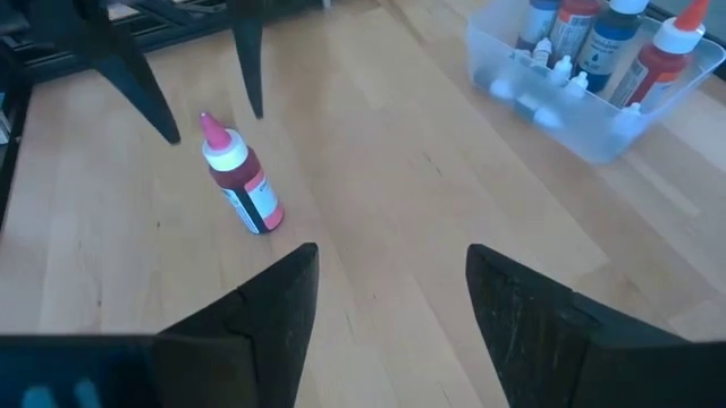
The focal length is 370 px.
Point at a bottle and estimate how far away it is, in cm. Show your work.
Position in the image: (235, 169)
Opposite edges: (216, 182), (257, 161)
Apparent size = sqrt((257 - 216)**2 + (182 - 161)**2) = 46 px
Physical size ~ 3.2 cm
Depth = focal length * physical size / apparent size = 370 * 3.2 / 46 = 25.7 cm
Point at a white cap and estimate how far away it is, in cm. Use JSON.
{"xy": [674, 40], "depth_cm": 27.3}
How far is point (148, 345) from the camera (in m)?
0.033
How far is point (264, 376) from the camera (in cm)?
6.1
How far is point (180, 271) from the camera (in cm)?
29.8
